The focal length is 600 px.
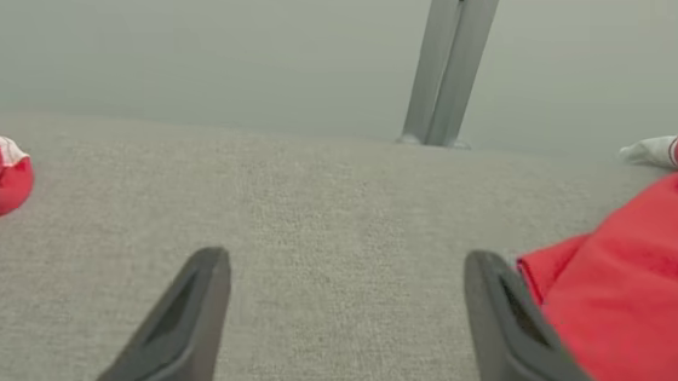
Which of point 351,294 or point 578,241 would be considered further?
point 578,241

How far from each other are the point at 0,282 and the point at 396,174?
232 millimetres

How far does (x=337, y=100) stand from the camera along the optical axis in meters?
0.722

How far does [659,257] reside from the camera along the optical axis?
10.63 inches

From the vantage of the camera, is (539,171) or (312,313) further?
(539,171)

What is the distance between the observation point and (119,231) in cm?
28.5

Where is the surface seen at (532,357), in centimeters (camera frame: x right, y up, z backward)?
(2.6, -2.3, -8.0)

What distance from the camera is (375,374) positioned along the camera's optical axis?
22.8 centimetres

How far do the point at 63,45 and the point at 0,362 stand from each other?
20.95 inches

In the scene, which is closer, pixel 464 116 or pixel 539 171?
pixel 539 171

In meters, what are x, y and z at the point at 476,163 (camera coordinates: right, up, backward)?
(0.097, 0.019, -0.424)

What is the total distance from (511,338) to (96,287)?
209 mm

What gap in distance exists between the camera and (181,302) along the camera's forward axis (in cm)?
8.9

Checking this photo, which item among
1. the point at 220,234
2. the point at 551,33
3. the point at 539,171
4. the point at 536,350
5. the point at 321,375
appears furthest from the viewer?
the point at 551,33

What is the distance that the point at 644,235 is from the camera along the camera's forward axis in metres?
0.285

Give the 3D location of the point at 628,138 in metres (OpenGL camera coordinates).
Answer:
(0.380, 0.068, -0.789)

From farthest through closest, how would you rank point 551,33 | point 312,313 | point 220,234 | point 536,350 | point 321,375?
1. point 551,33
2. point 220,234
3. point 312,313
4. point 321,375
5. point 536,350

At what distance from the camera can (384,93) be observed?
72.4 cm

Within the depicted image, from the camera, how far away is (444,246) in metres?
0.312

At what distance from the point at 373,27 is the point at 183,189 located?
419 millimetres

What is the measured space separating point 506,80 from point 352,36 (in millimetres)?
198

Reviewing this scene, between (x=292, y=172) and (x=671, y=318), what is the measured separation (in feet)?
0.710

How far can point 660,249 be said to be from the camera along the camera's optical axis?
0.272 meters
